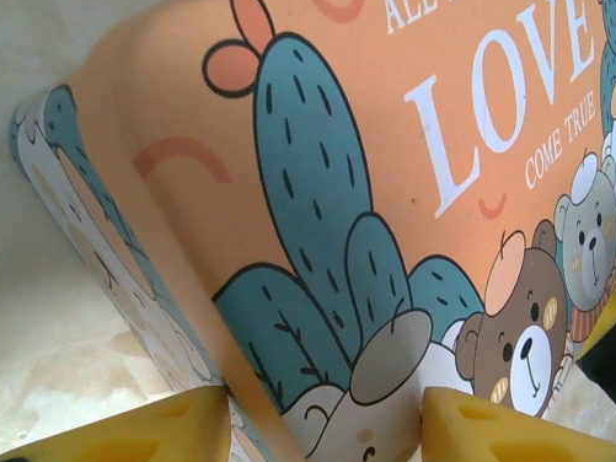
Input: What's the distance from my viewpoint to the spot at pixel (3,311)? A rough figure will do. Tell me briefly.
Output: About 4in from the camera.
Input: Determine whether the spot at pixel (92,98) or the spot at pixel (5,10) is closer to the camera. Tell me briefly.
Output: Looks like the spot at pixel (92,98).
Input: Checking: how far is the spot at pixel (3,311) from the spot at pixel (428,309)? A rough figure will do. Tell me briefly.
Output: approx 4in
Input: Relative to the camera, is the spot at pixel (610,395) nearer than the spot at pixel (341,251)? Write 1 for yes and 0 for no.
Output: 0
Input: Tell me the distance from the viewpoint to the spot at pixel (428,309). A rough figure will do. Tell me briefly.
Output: Approximately 4in.
